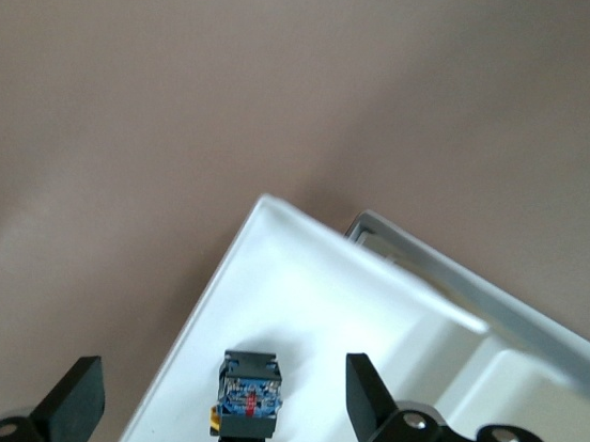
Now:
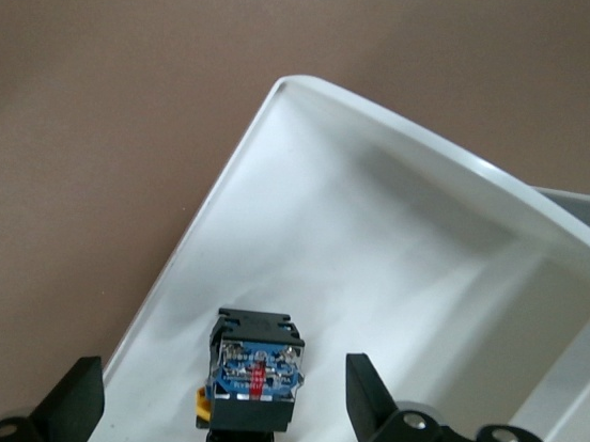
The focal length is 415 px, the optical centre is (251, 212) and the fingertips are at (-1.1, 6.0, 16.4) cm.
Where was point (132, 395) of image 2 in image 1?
[165, 410]
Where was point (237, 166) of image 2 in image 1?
[234, 255]
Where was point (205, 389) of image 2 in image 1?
[216, 407]
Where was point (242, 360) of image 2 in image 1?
[239, 390]
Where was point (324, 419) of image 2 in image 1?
[304, 426]
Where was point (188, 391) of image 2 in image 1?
[205, 408]
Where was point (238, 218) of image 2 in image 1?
[237, 290]
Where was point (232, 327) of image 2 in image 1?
[233, 366]
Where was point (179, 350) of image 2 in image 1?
[198, 380]
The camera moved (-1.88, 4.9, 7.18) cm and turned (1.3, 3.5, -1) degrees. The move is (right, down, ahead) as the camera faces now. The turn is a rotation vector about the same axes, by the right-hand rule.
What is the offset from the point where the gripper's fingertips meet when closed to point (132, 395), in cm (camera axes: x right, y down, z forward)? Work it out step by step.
In image 1: (165, 410)
Lens distortion: small
Without the rotation = (165, 410) rotated by (-1.3, -3.5, 1) degrees = (133, 423)
Parallax in y = 423 - 395 = 28 px
Pixels from centre = 423 - 212 = 211 px
Depth = (focal length × move down - pixels from centre × move ahead) / parallax = (415 × 4.9 - 211 × 7.18) / 28 = (2033.5 - 1514.98) / 28 = 518.52 / 28 = 18.5 cm
Right of the camera = (x - centre x) × depth / focal length = (132 - 251) × 18.5 / 415 = -5.3 cm
Down from the camera = (y - centre y) × depth / focal length = (395 - 212) × 18.5 / 415 = 8.2 cm
Offset = (right, down, depth) - fingertips = (-5.3, 8.2, 18.5) - (-1.1, 6.0, 16.4) = (-4.2, 2.2, 2.1) cm
Is that point where the fingertips would close? no
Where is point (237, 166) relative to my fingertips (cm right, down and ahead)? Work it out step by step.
In image 1: (234, 255)
Lens distortion: small
Without the rotation = (234, 255) rotated by (-1.3, -3.5, 1) degrees = (208, 264)
Parallax in y = 264 - 166 = 98 px
Pixels from centre = 264 - 212 = 52 px
Depth = (focal length × move down - pixels from centre × move ahead) / parallax = (415 × 4.9 - 52 × 7.18) / 98 = (2033.5 - 373.36) / 98 = 1660.14 / 98 = 16.9 cm
Right of the camera = (x - centre x) × depth / focal length = (237 - 251) × 16.9 / 415 = -0.6 cm
Down from the camera = (y - centre y) × depth / focal length = (166 - 212) × 16.9 / 415 = -1.9 cm
Offset = (right, down, depth) - fingertips = (-0.6, -1.9, 16.9) - (-1.1, 6.0, 16.4) = (0.5, -7.9, 0.5) cm
Is that point where the fingertips would close? no
